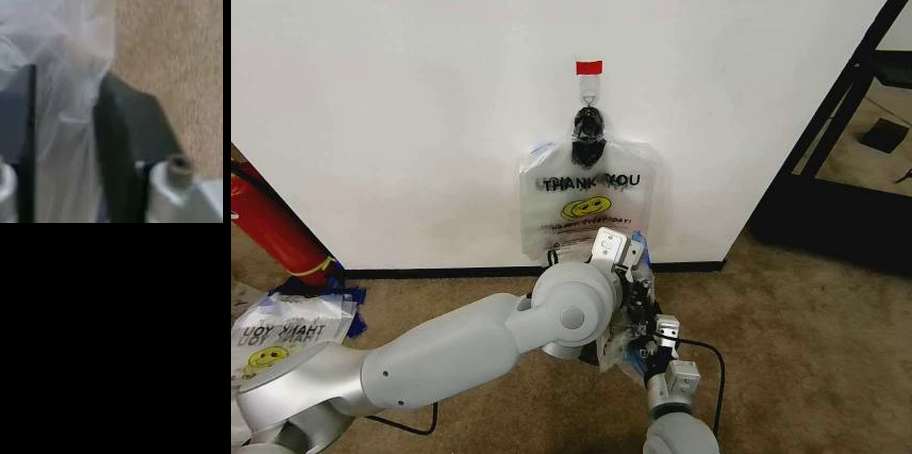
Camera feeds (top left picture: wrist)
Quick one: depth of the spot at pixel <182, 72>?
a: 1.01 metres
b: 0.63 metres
b
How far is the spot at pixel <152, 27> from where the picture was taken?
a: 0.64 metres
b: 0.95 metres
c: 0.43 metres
a
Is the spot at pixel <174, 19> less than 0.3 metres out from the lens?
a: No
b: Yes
a
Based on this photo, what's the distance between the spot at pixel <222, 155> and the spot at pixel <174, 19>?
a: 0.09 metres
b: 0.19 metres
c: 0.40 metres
b
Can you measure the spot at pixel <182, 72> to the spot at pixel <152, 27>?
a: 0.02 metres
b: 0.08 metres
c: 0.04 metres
b
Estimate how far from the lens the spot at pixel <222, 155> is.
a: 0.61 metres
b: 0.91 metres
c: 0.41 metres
a
